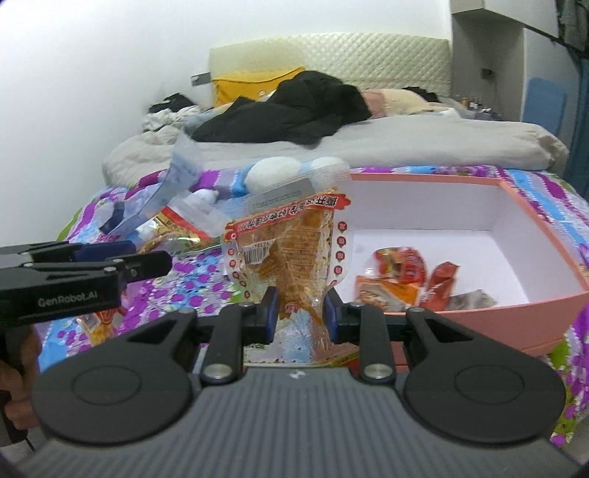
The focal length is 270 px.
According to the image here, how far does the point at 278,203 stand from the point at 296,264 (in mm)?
40

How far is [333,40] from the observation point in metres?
1.597

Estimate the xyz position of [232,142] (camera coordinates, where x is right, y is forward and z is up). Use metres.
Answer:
(-0.220, 0.862, 0.284)

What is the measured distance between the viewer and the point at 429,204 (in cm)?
46.5

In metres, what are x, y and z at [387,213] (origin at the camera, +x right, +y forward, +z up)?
(0.163, 0.491, 0.026)

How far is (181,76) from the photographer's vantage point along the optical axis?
1847 millimetres

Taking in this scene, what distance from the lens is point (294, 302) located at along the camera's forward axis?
135mm

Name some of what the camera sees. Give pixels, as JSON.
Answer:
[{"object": "pink box", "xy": [533, 313]}]

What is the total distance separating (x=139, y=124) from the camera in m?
1.620

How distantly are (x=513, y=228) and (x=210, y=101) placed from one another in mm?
2174

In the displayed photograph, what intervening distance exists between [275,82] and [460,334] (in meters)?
1.894

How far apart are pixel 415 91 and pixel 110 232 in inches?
62.94

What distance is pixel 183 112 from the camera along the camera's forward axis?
5.716ft

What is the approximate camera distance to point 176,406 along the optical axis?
0.135 feet

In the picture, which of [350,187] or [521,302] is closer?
[521,302]

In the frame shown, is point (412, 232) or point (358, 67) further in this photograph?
point (358, 67)

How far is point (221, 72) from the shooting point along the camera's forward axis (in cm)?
176.0
